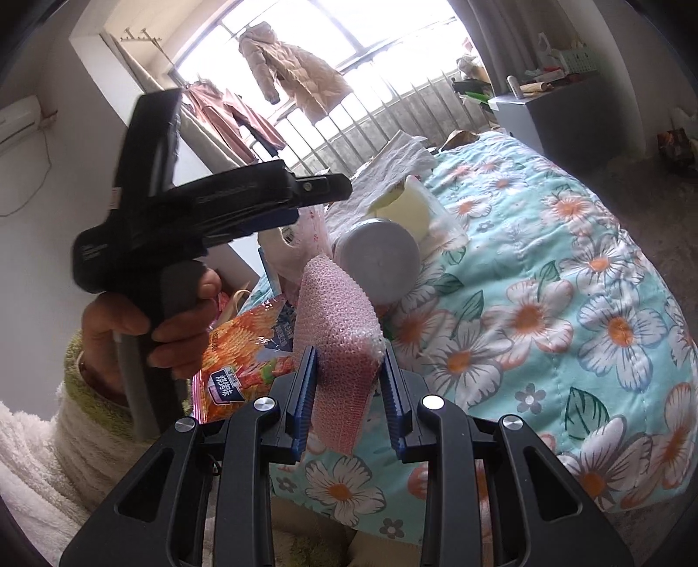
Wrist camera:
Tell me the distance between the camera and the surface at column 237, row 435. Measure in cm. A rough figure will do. 6 cm.
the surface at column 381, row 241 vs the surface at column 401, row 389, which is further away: My answer is the surface at column 381, row 241.
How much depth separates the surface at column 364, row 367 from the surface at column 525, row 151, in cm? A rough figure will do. 17 cm.
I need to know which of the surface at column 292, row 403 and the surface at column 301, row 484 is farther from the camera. Farther: the surface at column 301, row 484
